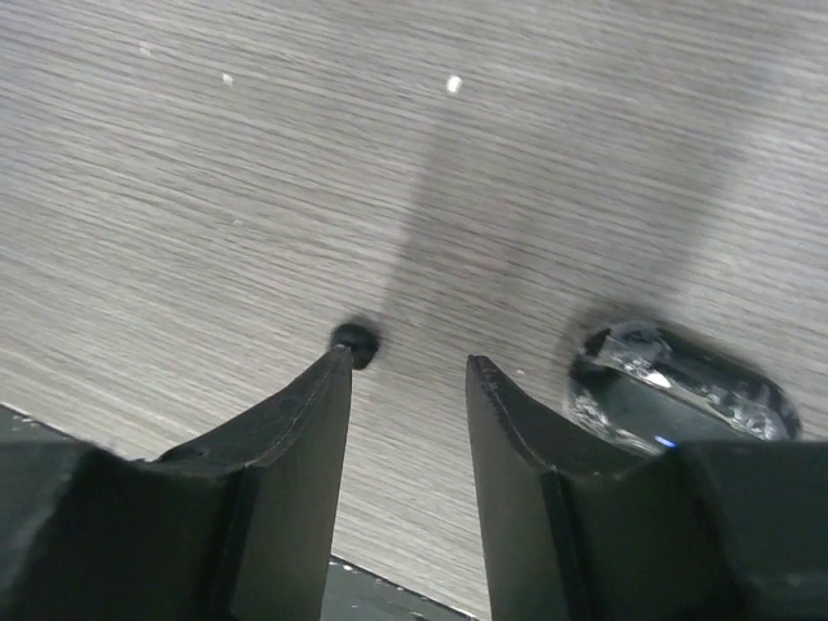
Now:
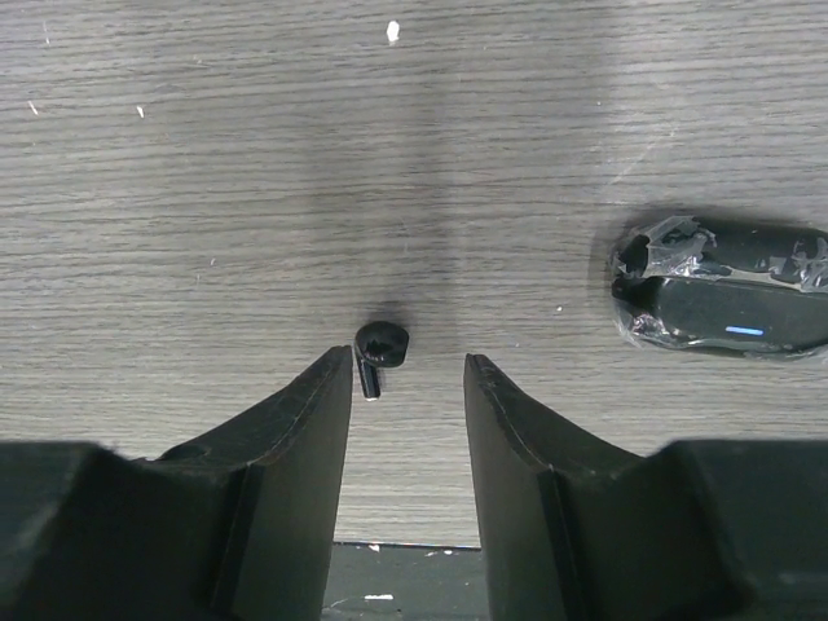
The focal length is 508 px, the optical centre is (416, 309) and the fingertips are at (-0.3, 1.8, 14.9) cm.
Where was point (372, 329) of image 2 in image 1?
[349, 330]
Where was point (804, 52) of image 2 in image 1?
[800, 219]
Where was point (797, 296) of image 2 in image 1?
[727, 430]
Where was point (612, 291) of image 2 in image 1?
[569, 370]
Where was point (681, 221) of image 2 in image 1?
[645, 327]
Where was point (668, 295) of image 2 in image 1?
[612, 388]
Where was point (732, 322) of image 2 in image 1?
[662, 433]
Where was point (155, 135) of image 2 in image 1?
[231, 101]
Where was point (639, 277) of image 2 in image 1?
[592, 362]
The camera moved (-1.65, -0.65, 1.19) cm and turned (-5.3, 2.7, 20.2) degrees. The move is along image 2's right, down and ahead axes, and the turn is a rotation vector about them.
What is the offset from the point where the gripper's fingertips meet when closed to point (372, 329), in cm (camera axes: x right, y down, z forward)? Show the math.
Same point in image 1: (349, 330)
Lens distortion: small
Corrected for the turn = (349, 330) rotated by (5.3, -2.7, -20.2) degrees = (328, 310)
Parallax in x = 328 - 372 = -44 px
Pixels from centre = 328 - 416 = -88 px
Depth = (focal length * move right - pixels from centre * move ahead) / parallax = (508 * (-1.65) - (-88) * 1.19) / (-44) = (-838.2 - (-104.72)) / (-44) = -733.48 / (-44) = 16.7 cm
Right of the camera = (x - centre x) * depth / focal length = (372 - 416) * 16.7 / 508 = -1.4 cm
Down from the camera = (y - centre y) * depth / focal length = (329 - 309) * 16.7 / 508 = 0.7 cm
From the fingertips = (right, down, depth) - fingertips = (-1.4, 0.7, 16.7) - (-0.3, 1.8, 14.9) = (-1.1, -1.1, 1.8) cm
Would the fingertips close on that exact spot? no
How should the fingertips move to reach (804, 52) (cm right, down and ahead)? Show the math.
Same point in image 1: (800, 219)
Lens distortion: small
Corrected for the turn = (800, 219) rotated by (5.3, -2.7, -20.2) degrees = (714, 50)
Parallax in x = 714 - 804 = -90 px
Pixels from centre = 714 - 416 = 298 px
Depth = (focal length * move right - pixels from centre * move ahead) / parallax = (508 * (-1.65) - 298 * 1.19) / (-90) = (-838.2 - 354.62) / (-90) = -1192.82 / (-90) = 13.3 cm
Right of the camera ~ 10.3 cm
Down from the camera ~ -6.9 cm
From the fingertips = (right, down, depth) - fingertips = (10.3, -6.9, 13.3) - (-0.3, 1.8, 14.9) = (10.6, -8.7, -1.6) cm
Would the fingertips close on that exact spot? no
